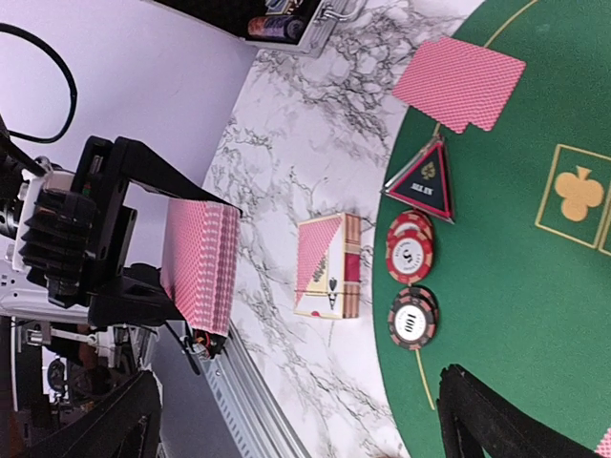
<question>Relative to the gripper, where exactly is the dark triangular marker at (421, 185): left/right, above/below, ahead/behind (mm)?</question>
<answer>Travel 94 millimetres right, 12 millimetres up and 165 millimetres forward.</answer>
